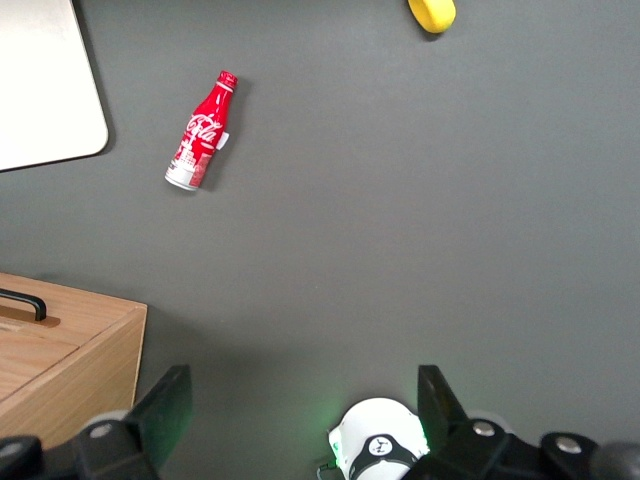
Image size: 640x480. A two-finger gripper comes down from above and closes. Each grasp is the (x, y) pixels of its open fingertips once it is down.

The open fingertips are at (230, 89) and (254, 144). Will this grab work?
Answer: No

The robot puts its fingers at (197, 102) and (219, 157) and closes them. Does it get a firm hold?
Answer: Yes

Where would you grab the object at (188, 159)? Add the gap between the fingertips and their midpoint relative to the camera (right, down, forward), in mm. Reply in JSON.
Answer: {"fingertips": [[187, 120], [227, 141]], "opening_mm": 69, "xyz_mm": [-183, -171, 601]}

